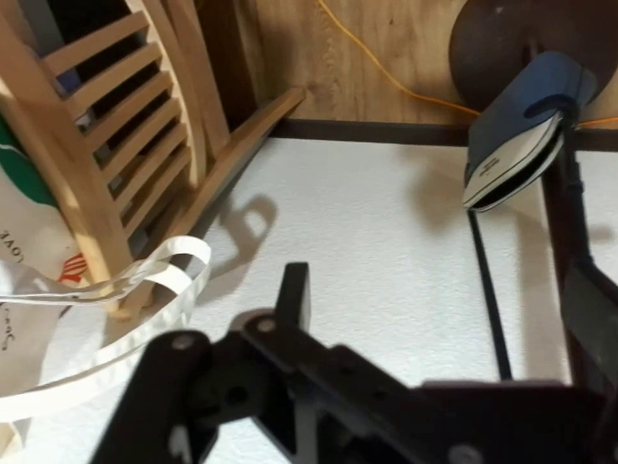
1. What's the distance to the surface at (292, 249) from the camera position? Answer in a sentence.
The surface at (292, 249) lies at roughly 93.5cm from the camera.
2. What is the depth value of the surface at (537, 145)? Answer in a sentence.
The estimated depth of the surface at (537, 145) from the camera is 56.8cm.
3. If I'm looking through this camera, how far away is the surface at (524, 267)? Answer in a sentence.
The estimated depth of the surface at (524, 267) from the camera is 81.8cm.
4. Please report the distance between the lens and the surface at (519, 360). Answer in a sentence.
The surface at (519, 360) has a depth from the camera of 66.9cm.
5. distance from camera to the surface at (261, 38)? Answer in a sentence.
In camera coordinates, the surface at (261, 38) has a depth of 130.4cm.
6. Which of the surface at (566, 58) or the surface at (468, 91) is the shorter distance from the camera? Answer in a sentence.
In this photo, of the surface at (566, 58) and the surface at (468, 91), the one closer to the camera is the surface at (566, 58).
